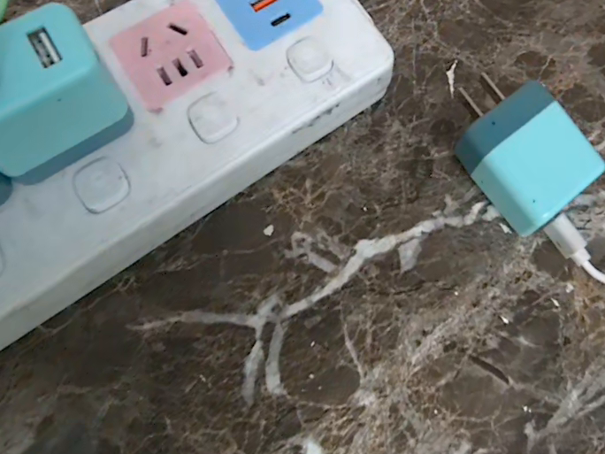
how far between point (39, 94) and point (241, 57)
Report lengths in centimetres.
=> 7.6
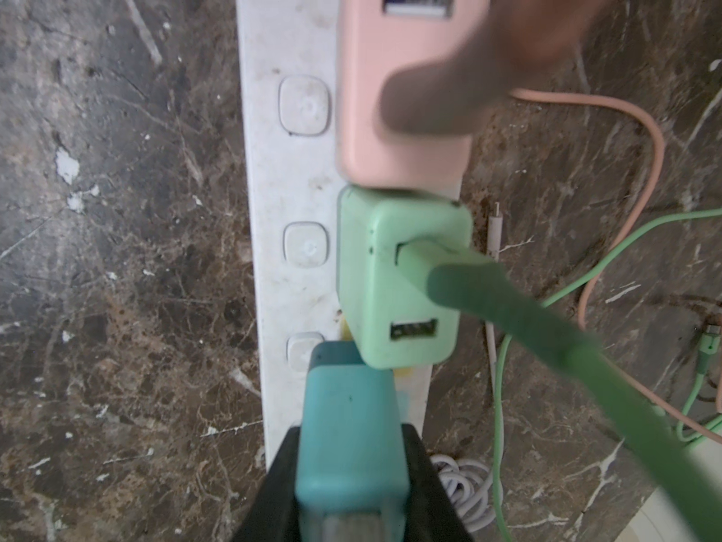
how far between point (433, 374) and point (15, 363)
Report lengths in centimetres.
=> 20.2
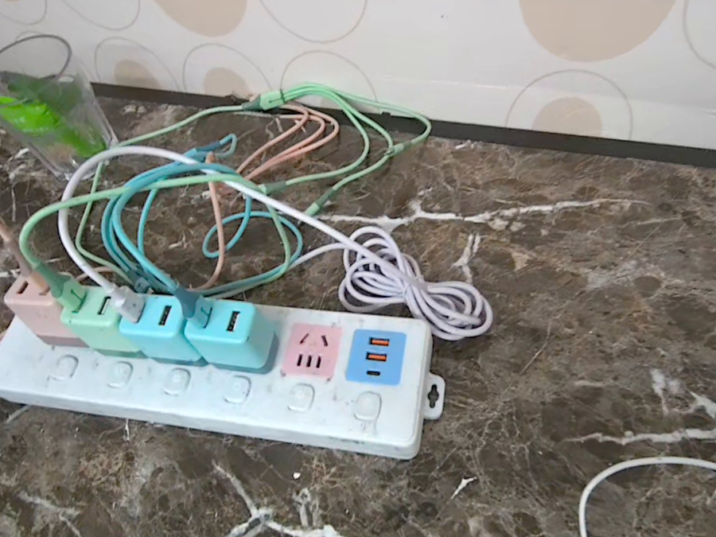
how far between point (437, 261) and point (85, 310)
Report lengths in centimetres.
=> 23.6
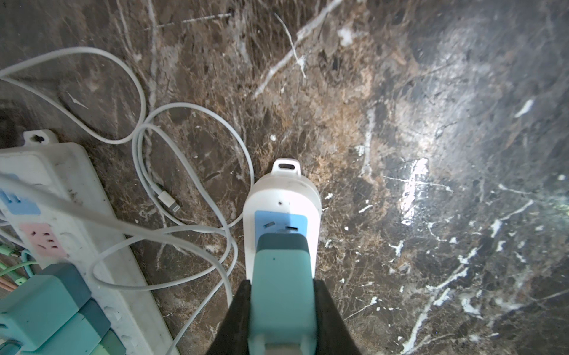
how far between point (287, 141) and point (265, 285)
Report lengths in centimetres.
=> 8.6
